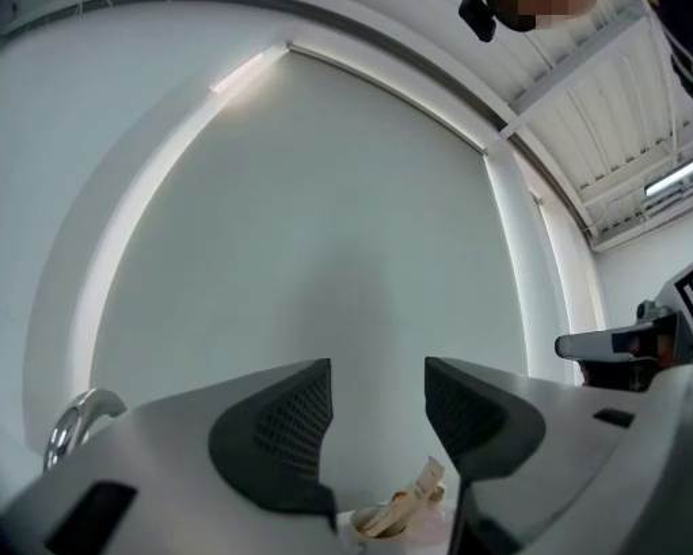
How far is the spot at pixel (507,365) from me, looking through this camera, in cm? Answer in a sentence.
In camera coordinates, the spot at pixel (507,365) has a depth of 68.9 centimetres.
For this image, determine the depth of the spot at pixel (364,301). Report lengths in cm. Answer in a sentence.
Relative to the camera, the spot at pixel (364,301) sits at a depth of 53.3 centimetres.
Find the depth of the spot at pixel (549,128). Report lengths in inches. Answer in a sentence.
The z-distance from the camera to the spot at pixel (549,128) is 40.9 inches.
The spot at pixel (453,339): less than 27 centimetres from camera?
no
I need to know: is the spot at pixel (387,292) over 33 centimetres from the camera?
yes
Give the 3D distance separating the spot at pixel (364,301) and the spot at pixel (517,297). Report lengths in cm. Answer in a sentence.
Measured in 3D, the distance from the spot at pixel (364,301) to the spot at pixel (517,297) is 90.8 centimetres.
